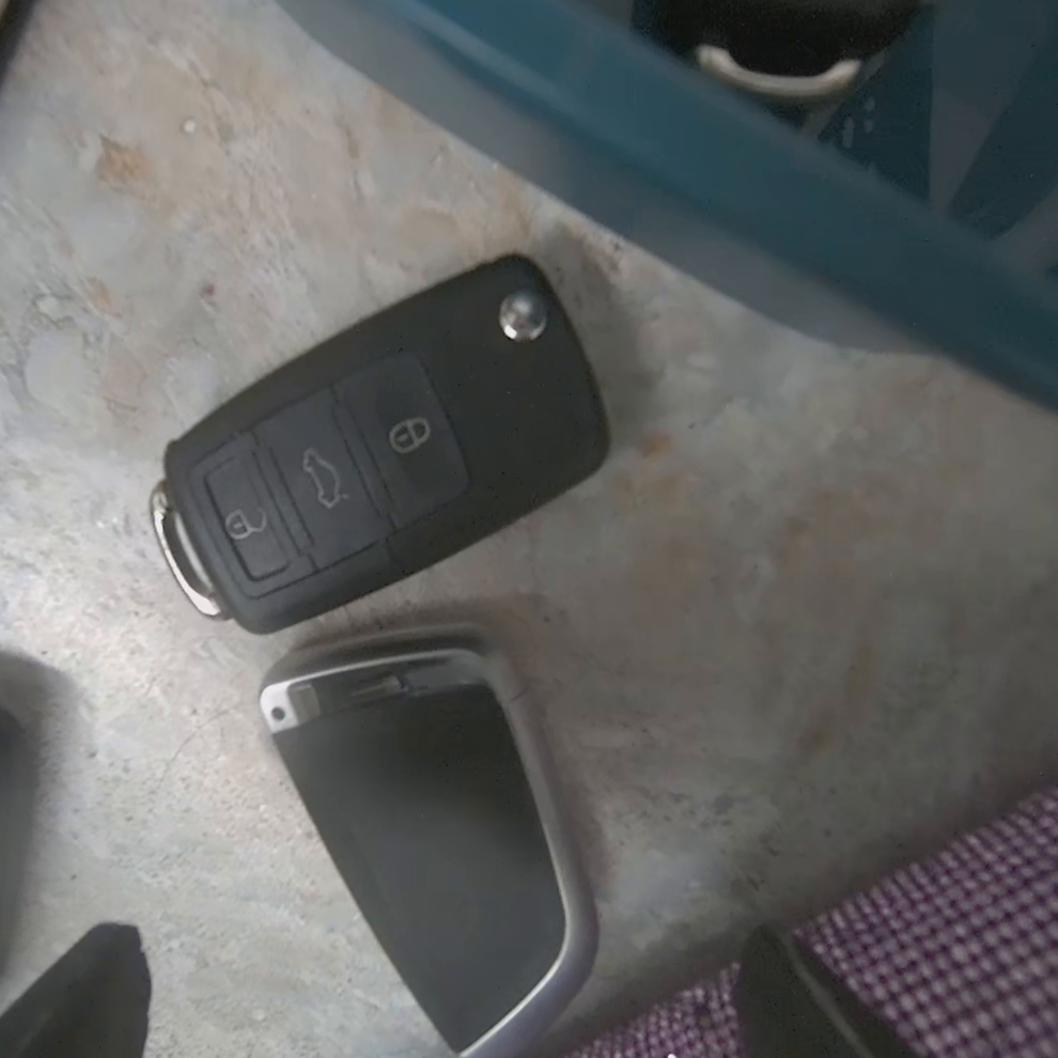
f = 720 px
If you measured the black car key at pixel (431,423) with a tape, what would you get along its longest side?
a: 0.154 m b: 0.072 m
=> b: 0.072 m
